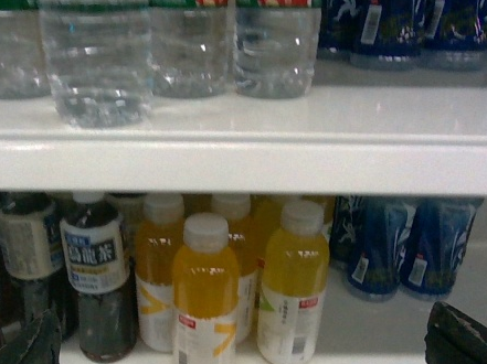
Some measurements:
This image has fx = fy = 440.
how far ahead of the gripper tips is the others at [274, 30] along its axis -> about 0.263 meters
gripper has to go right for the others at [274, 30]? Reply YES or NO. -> YES
